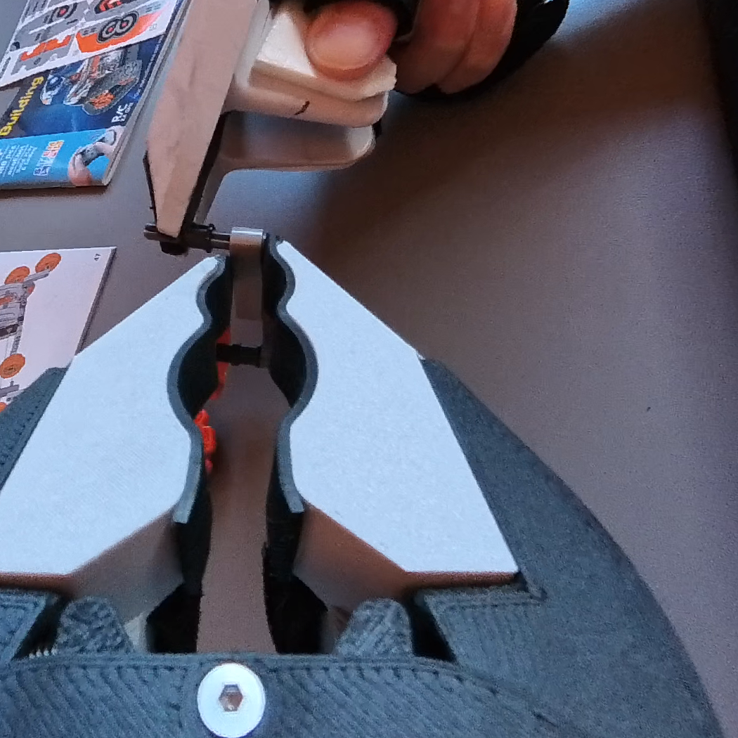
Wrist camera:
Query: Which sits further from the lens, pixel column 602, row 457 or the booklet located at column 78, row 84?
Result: The booklet located at column 78, row 84
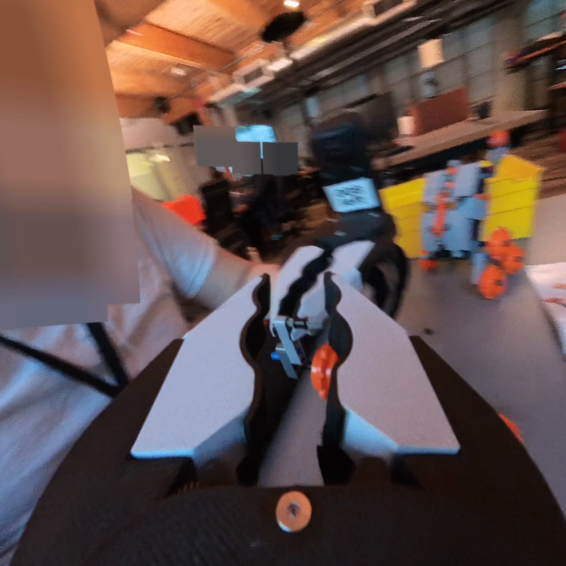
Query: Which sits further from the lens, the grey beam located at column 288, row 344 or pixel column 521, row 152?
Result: Pixel column 521, row 152
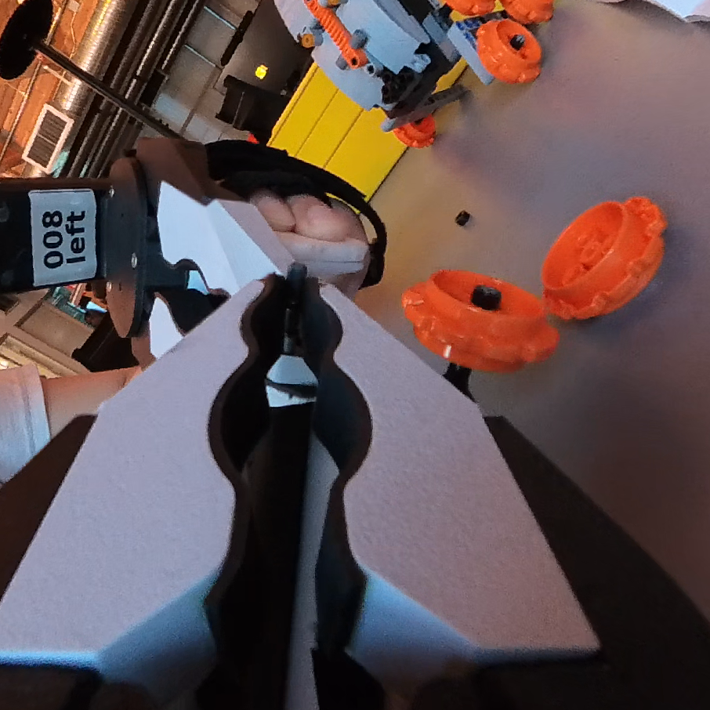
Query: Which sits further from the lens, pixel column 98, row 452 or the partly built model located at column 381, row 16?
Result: The partly built model located at column 381, row 16
